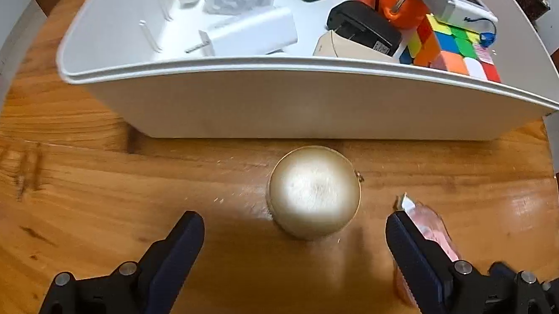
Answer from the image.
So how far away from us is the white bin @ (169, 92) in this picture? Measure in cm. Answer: The camera is 9.4 centimetres from the white bin @ (169, 92).
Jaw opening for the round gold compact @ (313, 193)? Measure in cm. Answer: 5.2 centimetres
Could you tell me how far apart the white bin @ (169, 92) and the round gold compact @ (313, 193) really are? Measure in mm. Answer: Estimated: 88 millimetres.
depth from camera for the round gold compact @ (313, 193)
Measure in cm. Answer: Roughly 13.6 centimetres from the viewpoint.
